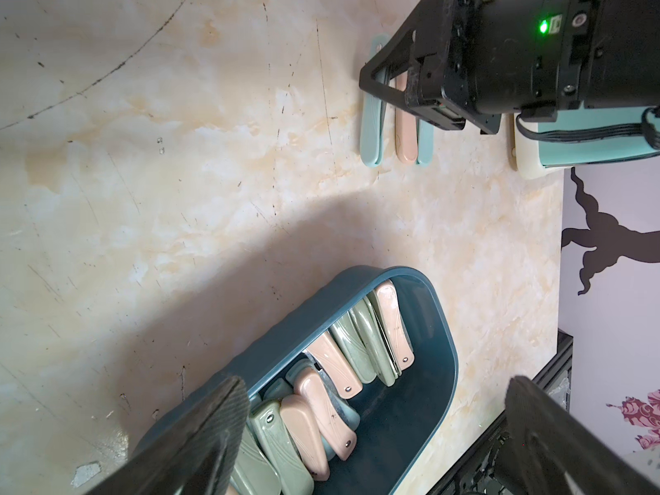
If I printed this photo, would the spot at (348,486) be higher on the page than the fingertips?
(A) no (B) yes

(A)

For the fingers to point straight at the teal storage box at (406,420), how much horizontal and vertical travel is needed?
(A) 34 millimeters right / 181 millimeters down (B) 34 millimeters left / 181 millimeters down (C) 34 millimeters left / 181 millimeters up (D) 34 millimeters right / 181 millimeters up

(A)

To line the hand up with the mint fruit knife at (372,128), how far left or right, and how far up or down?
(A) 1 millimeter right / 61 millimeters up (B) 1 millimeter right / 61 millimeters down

(A)

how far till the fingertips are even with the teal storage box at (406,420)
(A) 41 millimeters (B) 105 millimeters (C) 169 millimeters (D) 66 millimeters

(B)

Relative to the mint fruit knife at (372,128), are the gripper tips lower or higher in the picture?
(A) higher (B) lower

(B)

